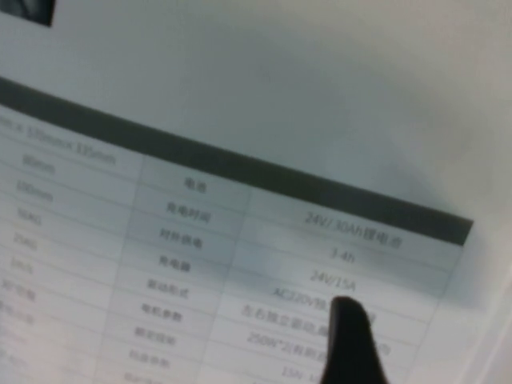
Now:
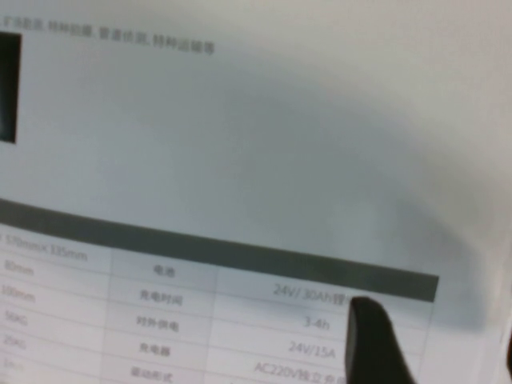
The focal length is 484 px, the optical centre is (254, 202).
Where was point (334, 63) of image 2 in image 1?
out of view
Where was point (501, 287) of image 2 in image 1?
out of view
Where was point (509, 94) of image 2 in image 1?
out of view
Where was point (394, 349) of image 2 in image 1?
on the gripper
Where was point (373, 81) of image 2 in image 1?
out of view
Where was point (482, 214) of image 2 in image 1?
out of view
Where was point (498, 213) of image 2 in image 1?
out of view
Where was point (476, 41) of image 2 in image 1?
out of view
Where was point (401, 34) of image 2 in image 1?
out of view
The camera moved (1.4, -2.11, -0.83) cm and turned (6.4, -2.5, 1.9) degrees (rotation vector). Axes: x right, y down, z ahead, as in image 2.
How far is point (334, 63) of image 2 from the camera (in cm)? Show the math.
Match in image 1: out of view, so can't triangulate
Depth ≈ 13.8 cm
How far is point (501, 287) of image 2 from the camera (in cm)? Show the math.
Match in image 1: out of view, so can't triangulate
Depth ≈ 14.0 cm
